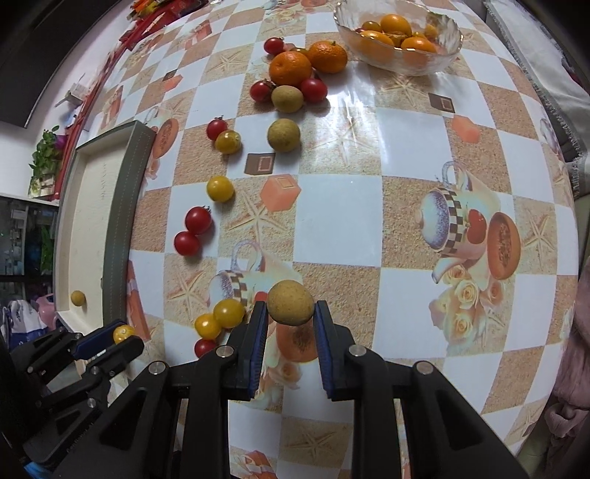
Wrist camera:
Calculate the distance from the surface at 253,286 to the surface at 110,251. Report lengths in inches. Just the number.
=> 6
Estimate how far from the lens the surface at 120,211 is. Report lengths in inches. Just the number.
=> 7
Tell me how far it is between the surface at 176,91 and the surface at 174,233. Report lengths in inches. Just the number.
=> 8
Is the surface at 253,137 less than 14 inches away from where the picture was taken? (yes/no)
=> yes
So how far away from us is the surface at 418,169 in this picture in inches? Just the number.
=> 6
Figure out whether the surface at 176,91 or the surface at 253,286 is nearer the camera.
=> surface at 253,286
